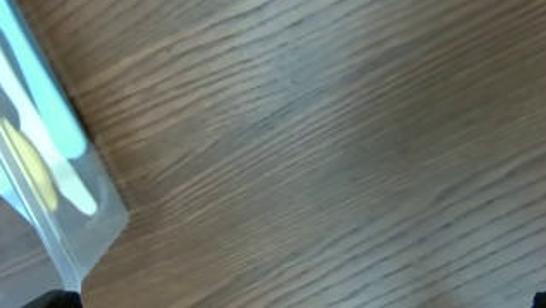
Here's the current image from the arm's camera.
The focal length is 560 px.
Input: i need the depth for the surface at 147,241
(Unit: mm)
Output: Roughly 395mm from the viewpoint.
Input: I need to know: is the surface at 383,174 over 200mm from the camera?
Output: yes
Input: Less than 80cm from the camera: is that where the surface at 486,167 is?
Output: yes
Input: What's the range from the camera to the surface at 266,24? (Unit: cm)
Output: The surface at 266,24 sits about 33.9cm away.
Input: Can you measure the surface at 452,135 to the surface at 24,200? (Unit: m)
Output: It comes to 0.246m.
